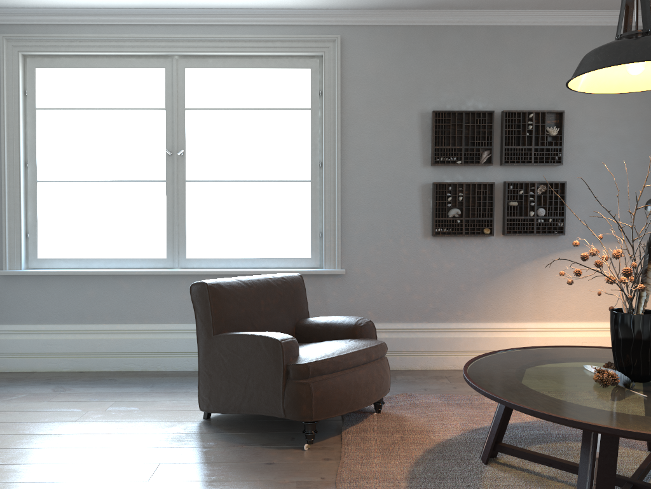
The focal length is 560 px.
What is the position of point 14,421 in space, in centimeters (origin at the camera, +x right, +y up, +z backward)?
(-176, -102, -319)

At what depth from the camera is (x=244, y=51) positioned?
4311 mm

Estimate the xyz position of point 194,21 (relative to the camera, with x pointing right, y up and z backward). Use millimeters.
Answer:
(-995, 1670, -4296)

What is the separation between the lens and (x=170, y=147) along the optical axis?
14.3ft

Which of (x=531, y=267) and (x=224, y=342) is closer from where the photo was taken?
(x=224, y=342)

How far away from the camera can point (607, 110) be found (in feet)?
14.3

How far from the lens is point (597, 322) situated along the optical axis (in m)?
4.39

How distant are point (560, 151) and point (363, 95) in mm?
1569

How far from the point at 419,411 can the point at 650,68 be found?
2.11 m

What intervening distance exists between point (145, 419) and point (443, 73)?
322 centimetres

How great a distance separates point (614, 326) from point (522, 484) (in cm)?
77

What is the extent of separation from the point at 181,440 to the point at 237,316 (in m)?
0.72

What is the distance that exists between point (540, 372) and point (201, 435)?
1731 millimetres

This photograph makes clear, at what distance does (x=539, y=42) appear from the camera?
14.3 ft

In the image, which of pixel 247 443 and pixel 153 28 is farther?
pixel 153 28

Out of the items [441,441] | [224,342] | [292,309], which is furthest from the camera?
[292,309]

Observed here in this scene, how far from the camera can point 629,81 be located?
2.40 m

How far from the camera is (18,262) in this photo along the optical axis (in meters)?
4.32

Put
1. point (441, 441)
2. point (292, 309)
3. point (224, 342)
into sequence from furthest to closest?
point (292, 309) > point (224, 342) > point (441, 441)

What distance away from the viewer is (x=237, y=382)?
2971mm

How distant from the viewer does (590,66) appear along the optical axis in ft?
6.90

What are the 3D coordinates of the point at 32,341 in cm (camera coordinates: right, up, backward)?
(-224, -77, -431)

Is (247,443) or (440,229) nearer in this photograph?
(247,443)
